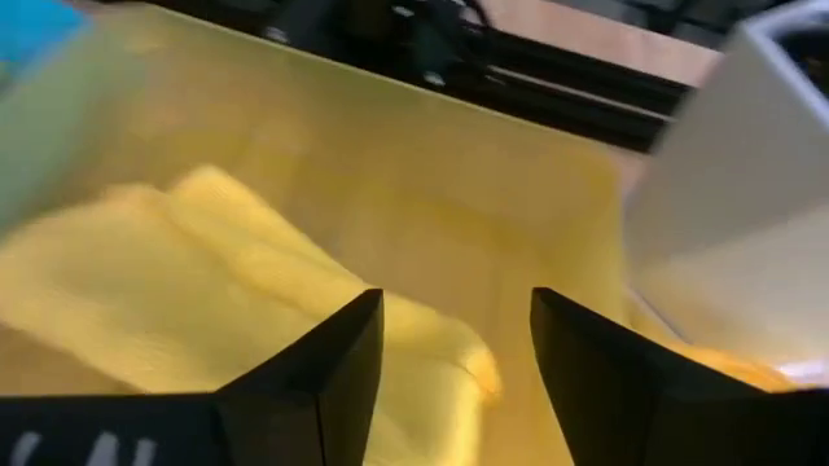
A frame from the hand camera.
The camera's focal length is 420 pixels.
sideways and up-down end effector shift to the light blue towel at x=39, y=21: left by 22 cm, up by 8 cm
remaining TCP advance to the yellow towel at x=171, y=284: 5 cm
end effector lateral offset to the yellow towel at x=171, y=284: left by 11 cm
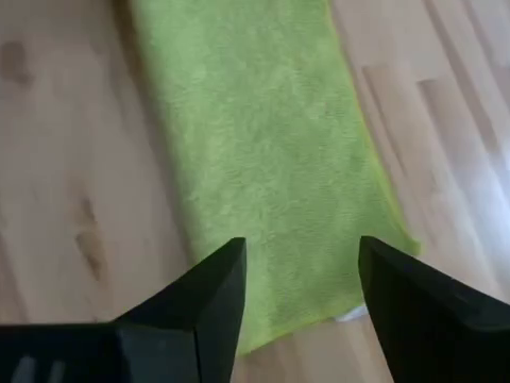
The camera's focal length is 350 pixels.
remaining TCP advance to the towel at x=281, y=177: 14 cm
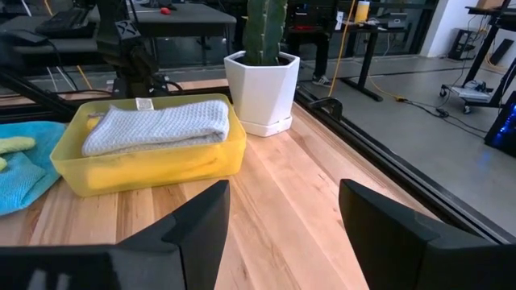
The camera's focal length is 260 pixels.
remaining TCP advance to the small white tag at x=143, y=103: 33 cm
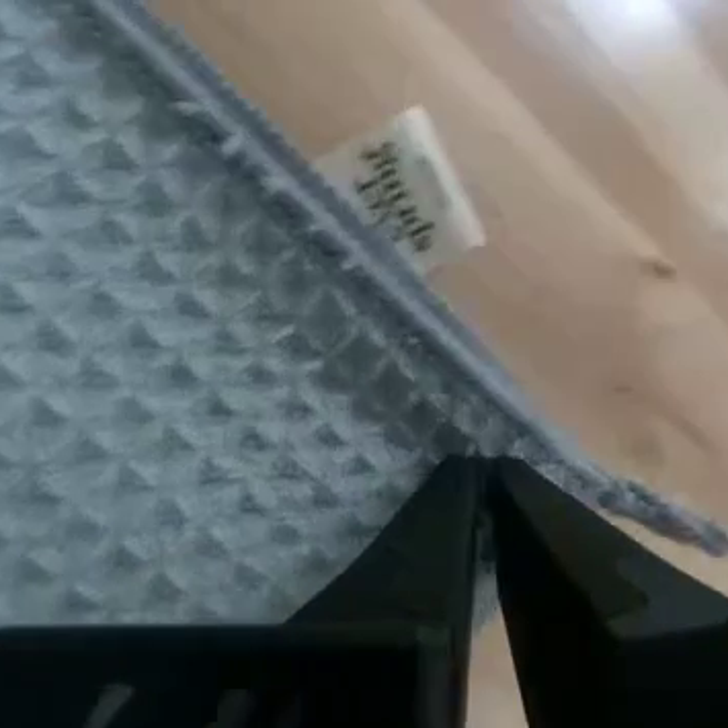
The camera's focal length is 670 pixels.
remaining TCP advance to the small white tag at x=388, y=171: 2 cm
